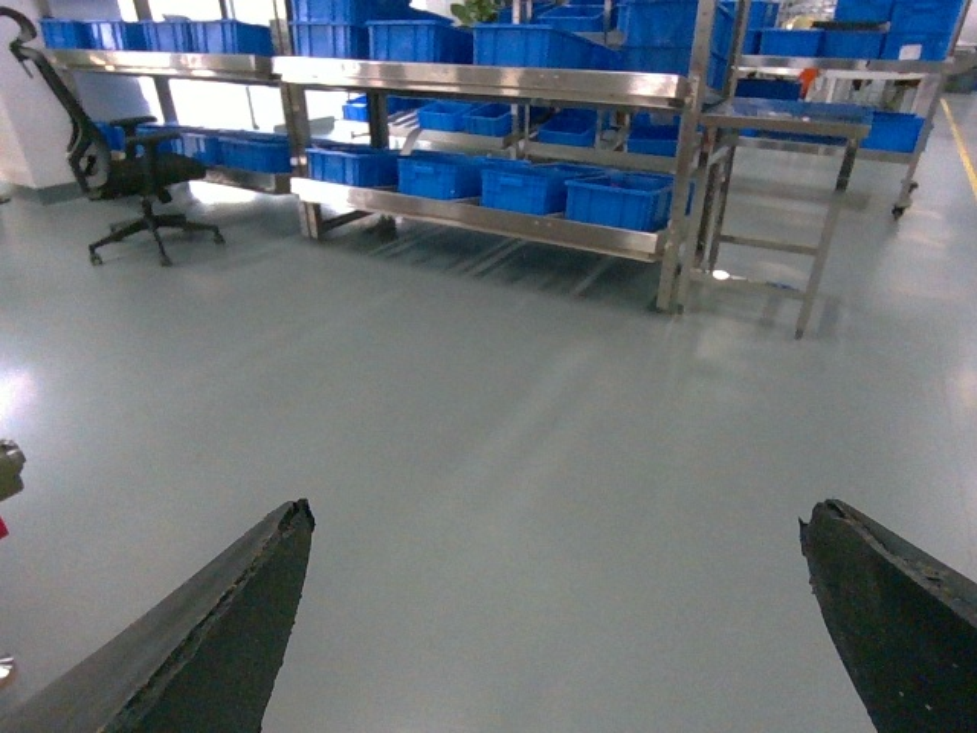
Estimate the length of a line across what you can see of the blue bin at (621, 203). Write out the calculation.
Physical span ≈ 39.9 cm
Edge pixels: (568, 203), (670, 203)
Apparent span = 670 - 568 = 102 px
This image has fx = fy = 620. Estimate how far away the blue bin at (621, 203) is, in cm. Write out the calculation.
Depth = focal length × physical span / apparent span = 620 × 39.9 / 102 = 242.5 cm
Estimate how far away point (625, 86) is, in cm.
206.3
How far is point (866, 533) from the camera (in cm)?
8.9
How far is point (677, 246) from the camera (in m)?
2.368
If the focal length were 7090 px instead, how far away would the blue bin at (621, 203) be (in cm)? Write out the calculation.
Depth = focal length × physical span / apparent span = 7090 × 39.9 / 102 = 2773.4 cm
